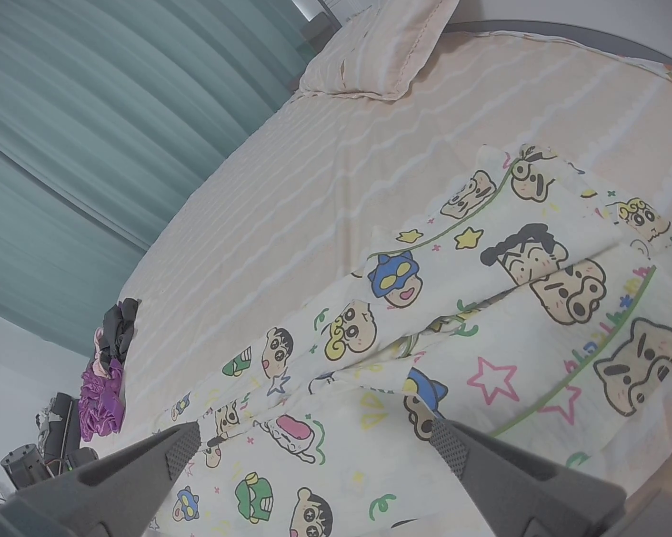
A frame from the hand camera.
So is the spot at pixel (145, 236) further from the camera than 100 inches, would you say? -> no
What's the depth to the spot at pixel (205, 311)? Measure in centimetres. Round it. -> approx. 37 centimetres
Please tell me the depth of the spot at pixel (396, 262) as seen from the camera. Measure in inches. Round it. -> approx. 8 inches
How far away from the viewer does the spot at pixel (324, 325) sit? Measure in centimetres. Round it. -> approx. 21 centimetres
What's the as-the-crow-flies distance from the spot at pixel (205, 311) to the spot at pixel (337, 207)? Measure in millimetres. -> approx. 271 millimetres
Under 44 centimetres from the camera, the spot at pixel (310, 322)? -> yes
